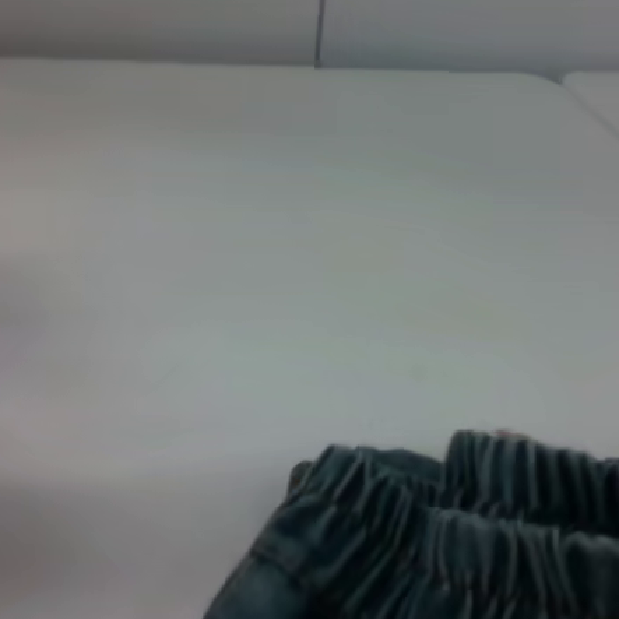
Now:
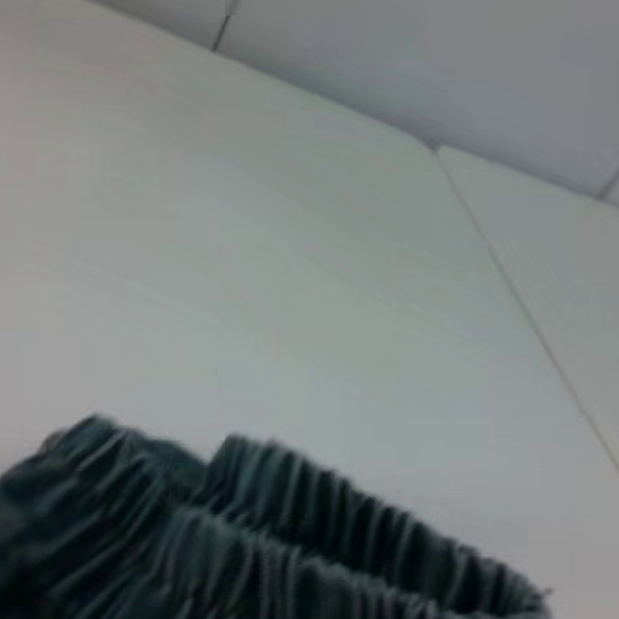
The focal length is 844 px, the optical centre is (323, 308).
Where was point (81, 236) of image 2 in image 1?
[260, 283]
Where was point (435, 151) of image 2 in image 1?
[560, 82]
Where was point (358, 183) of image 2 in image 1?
[493, 144]
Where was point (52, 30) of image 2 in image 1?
[174, 101]
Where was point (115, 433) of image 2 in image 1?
[354, 459]
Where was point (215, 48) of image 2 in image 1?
[318, 61]
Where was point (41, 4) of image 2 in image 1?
[157, 81]
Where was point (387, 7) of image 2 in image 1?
out of view
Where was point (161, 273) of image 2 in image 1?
[338, 294]
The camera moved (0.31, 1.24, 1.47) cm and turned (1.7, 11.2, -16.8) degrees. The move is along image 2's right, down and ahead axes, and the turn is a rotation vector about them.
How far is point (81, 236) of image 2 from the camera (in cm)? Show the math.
Same point in image 1: (260, 283)
Lens distortion: small
Corrected for the turn = (260, 283) rotated by (-1.7, -11.2, 16.8) degrees = (99, 265)
Parallax in y = 265 - 236 = 29 px
Pixels from centre = 265 - 308 = -43 px
Depth = (focal length * move down - pixels from centre * move ahead) / parallax = (844 * 1.24 - (-43) * 1.47) / 29 = (1046.56 - (-63.21)) / 29 = 1109.77 / 29 = 38.3 cm
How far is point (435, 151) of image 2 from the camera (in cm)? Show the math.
Same point in image 1: (560, 82)
Lens distortion: small
Corrected for the turn = (560, 82) rotated by (-1.7, -11.2, 16.8) degrees = (439, 168)
Parallax in y = 168 - 151 = 17 px
Pixels from centre = 168 - 308 = -140 px
Depth = (focal length * move down - pixels from centre * move ahead) / parallax = (844 * 1.24 - (-140) * 1.47) / 17 = (1046.56 - (-205.8)) / 17 = 1252.36 / 17 = 73.7 cm
